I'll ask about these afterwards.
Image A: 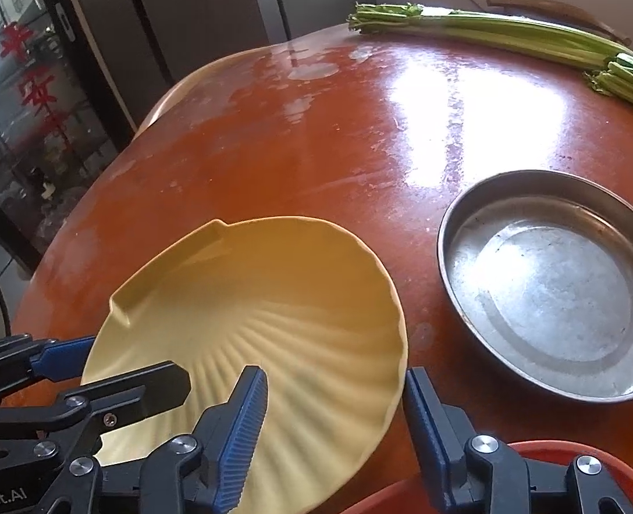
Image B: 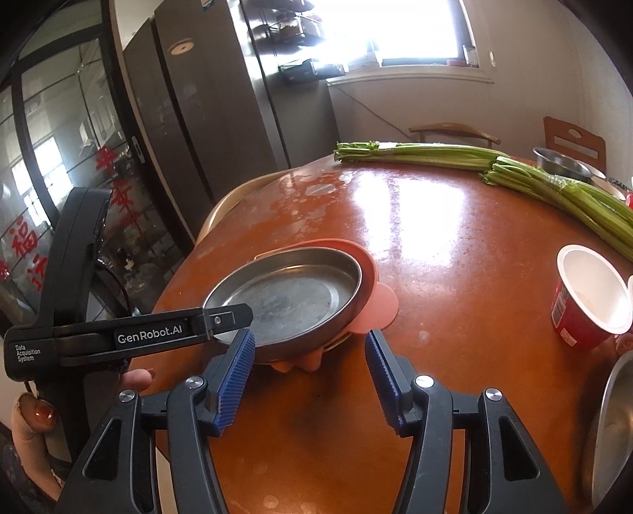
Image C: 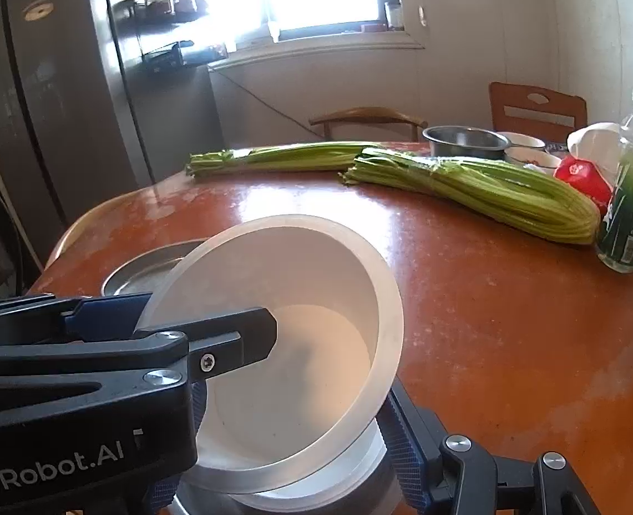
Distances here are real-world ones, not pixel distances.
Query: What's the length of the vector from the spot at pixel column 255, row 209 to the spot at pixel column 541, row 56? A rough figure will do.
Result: 141 cm
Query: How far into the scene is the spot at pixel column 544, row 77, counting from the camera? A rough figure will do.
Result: 107 cm
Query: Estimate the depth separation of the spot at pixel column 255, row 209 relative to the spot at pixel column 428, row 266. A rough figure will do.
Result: 17 cm
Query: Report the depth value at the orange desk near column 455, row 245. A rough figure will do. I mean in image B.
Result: 25 cm
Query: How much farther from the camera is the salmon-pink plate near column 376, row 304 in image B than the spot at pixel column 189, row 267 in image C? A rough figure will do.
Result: 3 cm
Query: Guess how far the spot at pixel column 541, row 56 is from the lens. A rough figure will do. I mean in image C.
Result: 102 cm
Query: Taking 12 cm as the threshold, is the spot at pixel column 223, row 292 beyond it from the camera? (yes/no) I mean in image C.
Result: Yes
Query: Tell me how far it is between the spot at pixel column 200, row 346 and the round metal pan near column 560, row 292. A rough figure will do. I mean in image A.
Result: 18 cm
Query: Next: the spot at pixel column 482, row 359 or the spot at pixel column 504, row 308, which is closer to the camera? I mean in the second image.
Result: The spot at pixel column 482, row 359
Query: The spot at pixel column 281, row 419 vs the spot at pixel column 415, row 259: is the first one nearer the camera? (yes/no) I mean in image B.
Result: Yes
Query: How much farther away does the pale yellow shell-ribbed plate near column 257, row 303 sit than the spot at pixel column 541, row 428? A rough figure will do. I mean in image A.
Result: 6 cm
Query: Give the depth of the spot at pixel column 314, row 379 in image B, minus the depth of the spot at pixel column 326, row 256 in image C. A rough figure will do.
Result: 4 cm
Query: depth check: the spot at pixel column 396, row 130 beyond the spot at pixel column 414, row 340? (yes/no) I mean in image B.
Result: Yes
